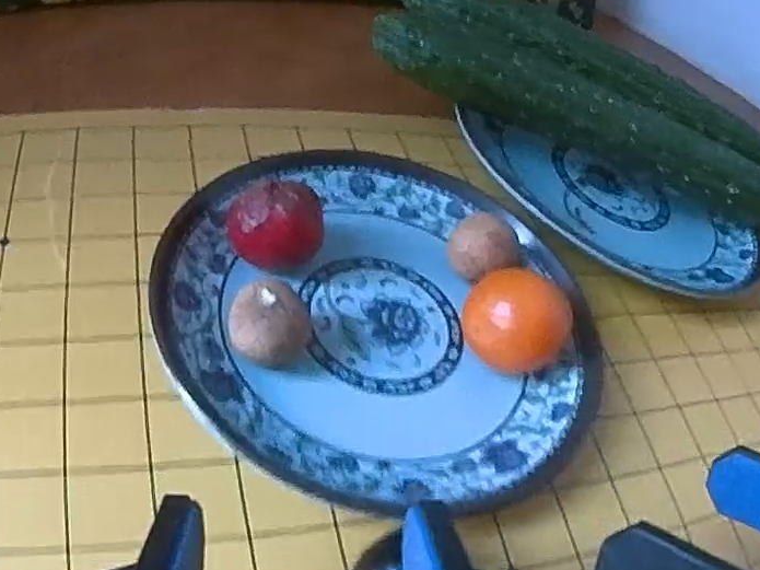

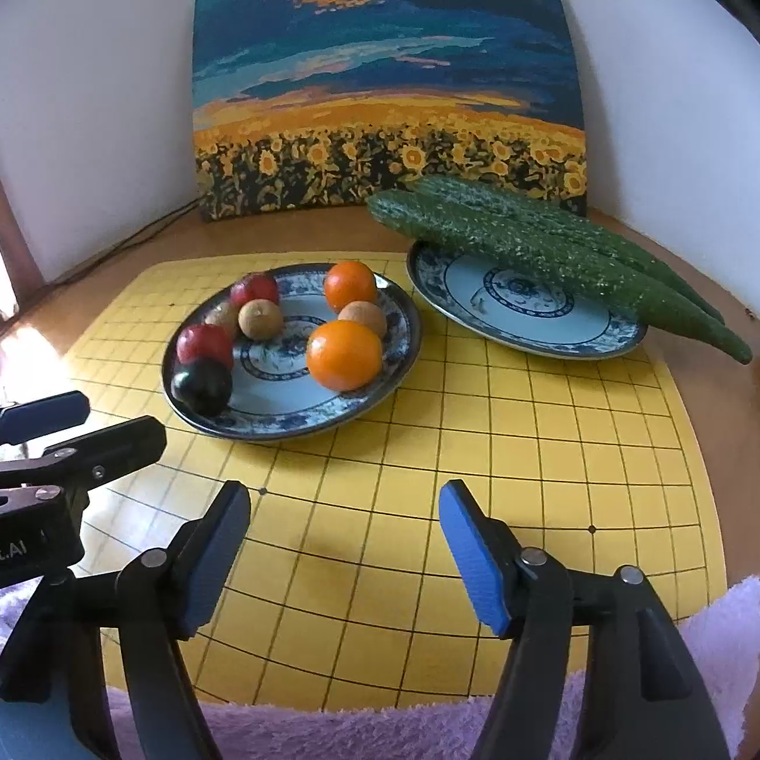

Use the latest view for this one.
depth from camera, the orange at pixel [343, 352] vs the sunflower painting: closer
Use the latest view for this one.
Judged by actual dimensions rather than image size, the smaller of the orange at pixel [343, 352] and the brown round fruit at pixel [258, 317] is the brown round fruit.
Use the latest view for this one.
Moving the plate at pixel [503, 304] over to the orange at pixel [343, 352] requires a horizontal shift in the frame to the left.
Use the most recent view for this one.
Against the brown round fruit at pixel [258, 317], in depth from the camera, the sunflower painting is farther.
